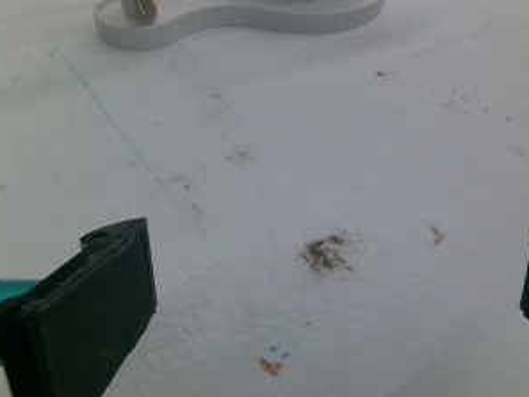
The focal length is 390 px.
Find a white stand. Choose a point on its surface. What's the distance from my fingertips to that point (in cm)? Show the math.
Where the fingertips would meet: pixel (332, 239), depth ~ 11.4 cm
White stand: pixel (120, 24), depth ~ 25.8 cm
Ahead = object depth - fingertip depth = 25.8 - 11.4 = 14.4 cm
Right of the fingertips ~ -13.0 cm
Down from the fingertips ~ -13.5 cm
Distance = sqrt(ahead**2 + right**2 + down**2) = sqrt(14.4**2 + (-13.0)**2 + (-13.5)**2) = 23.6 cm
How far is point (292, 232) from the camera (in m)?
0.18
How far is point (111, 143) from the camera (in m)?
0.21
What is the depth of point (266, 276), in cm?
16.6
